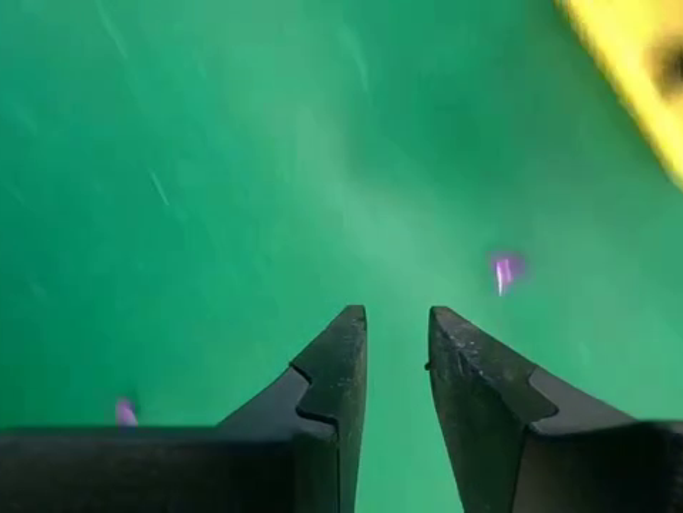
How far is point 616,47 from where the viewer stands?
181mm

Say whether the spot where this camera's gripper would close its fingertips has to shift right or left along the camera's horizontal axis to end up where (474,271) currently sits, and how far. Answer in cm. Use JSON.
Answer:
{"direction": "right", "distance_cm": 5.9}

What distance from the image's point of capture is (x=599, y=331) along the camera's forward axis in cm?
25.6

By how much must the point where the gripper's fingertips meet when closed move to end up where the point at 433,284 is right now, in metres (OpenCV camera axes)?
(0.037, -0.002, 0.159)

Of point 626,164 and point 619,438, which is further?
point 626,164

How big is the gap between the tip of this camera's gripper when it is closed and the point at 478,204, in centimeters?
16.0

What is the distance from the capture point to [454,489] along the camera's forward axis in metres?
0.304

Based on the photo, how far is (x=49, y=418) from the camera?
0.352 metres

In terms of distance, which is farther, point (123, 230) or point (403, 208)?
point (123, 230)

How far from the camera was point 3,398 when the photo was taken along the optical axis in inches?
13.97

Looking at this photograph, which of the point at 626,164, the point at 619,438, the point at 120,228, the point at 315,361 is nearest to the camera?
the point at 619,438

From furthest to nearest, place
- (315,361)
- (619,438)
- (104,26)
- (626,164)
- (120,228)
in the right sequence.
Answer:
(120,228), (104,26), (626,164), (315,361), (619,438)

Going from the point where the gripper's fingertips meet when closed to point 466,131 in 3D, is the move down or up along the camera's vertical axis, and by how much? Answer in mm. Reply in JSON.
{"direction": "up", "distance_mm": 83}

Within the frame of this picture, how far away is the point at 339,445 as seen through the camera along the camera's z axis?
0.207 ft

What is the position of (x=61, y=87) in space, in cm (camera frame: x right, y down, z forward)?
(-16.3, -9.8, 27.7)

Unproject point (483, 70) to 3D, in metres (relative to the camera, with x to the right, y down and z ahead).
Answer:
(0.072, -0.094, 0.231)

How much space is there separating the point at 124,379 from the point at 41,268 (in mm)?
92

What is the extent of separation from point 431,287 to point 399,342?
41mm

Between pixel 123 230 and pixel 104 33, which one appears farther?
pixel 123 230

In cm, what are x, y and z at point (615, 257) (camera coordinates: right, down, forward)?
(14.8, 0.0, 24.3)

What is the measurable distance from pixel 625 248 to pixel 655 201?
0.092 feet

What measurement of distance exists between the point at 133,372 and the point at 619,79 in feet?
1.101

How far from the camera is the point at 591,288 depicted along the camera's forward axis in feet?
0.822

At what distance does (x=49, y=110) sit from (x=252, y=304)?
16.7cm

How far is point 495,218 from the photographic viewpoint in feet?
0.821

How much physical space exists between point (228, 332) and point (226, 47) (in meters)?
0.169

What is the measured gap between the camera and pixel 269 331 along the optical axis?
0.297 m
